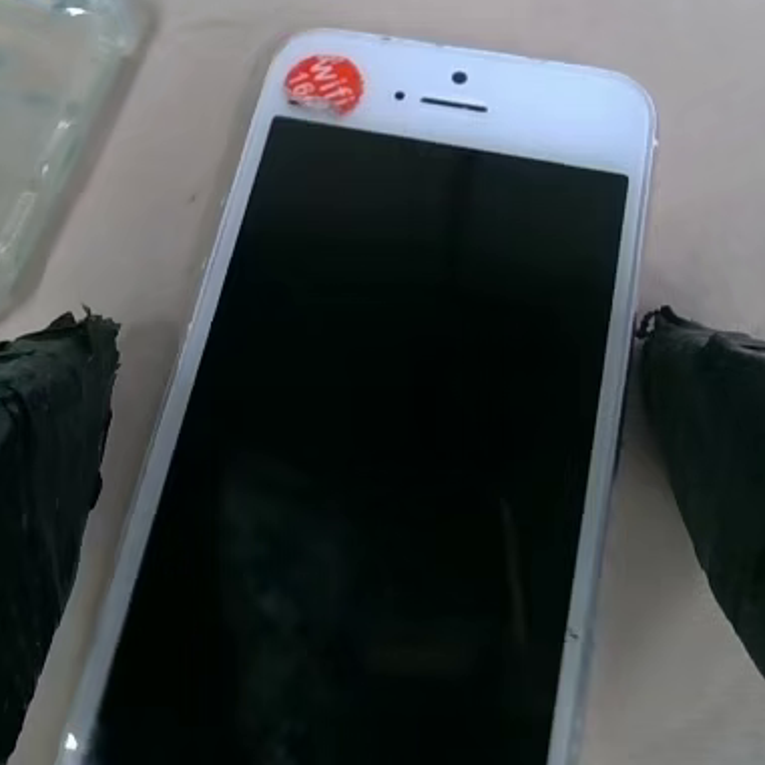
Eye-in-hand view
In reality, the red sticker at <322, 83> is 0.011 m wide.
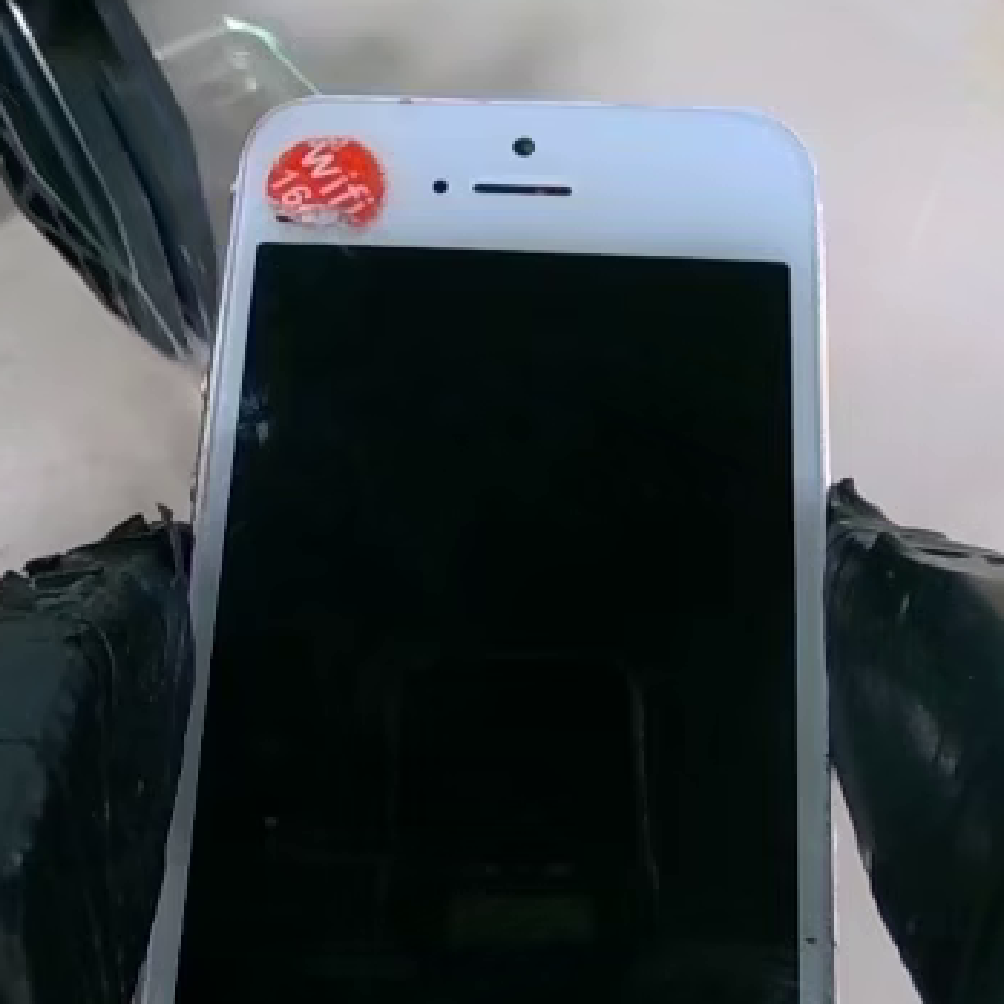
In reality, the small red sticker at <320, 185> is 0.011 m wide.
